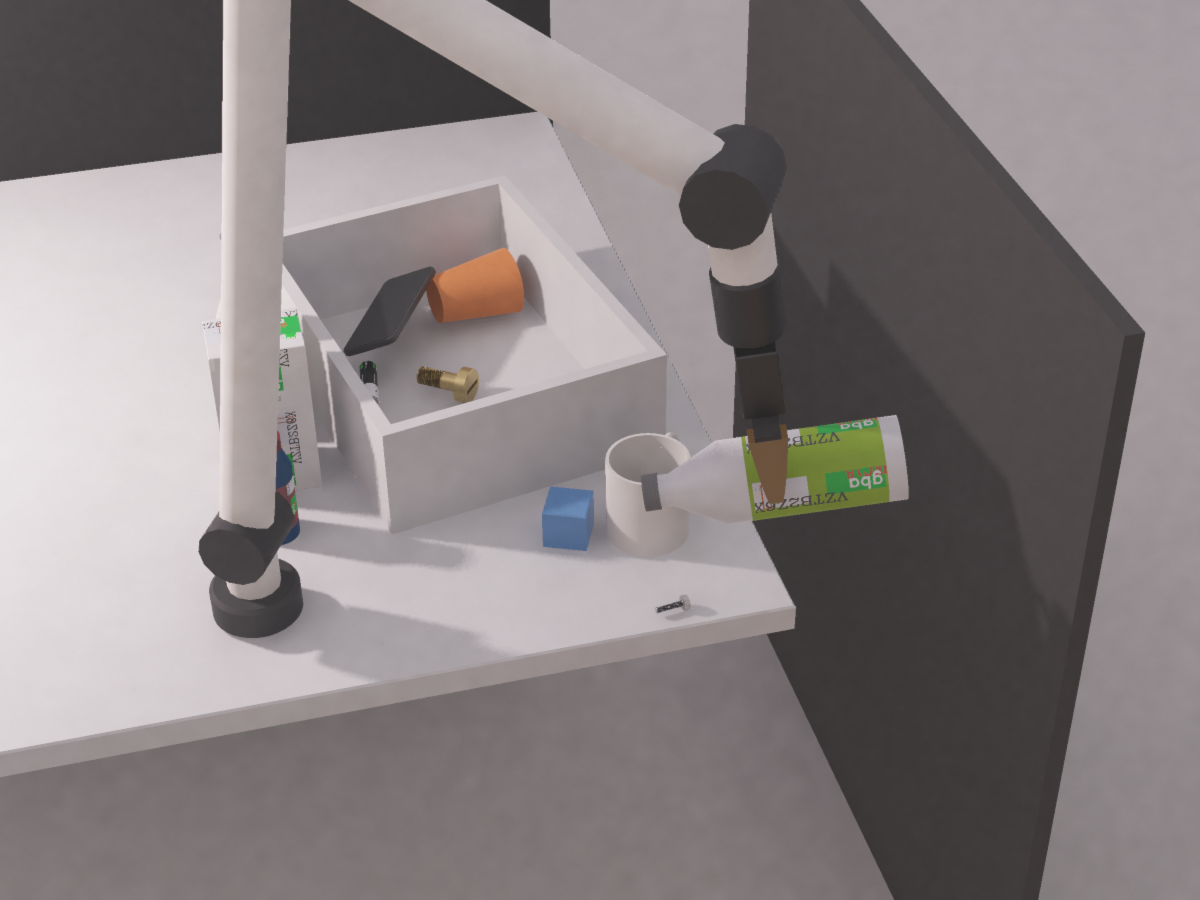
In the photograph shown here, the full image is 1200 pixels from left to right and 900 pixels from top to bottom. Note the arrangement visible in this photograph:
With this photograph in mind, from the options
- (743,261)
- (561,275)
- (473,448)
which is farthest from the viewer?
(561,275)

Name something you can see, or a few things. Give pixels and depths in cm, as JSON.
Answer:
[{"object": "mug", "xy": [627, 495], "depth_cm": 185.3}, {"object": "cup", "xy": [477, 289], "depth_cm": 216.6}]

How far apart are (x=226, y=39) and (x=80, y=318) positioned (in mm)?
854

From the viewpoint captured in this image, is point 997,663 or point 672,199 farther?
point 672,199

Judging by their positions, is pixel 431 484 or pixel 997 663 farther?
pixel 997 663

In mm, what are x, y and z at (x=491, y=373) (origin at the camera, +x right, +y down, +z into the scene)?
(-117, -83, 2132)

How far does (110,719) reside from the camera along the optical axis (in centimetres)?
172.6

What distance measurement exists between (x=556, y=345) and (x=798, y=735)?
946 mm

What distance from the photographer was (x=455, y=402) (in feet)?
6.86

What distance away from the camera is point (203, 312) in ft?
7.35

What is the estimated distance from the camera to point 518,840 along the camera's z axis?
2726 mm

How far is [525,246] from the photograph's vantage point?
2.20 meters

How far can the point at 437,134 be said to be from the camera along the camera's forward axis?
8.425 feet

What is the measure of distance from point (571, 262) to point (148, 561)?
542mm

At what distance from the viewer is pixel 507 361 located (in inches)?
84.65

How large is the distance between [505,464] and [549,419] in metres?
0.06

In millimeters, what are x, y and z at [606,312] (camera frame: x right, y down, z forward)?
(7, -141, 2031)

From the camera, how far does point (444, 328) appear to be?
2203mm
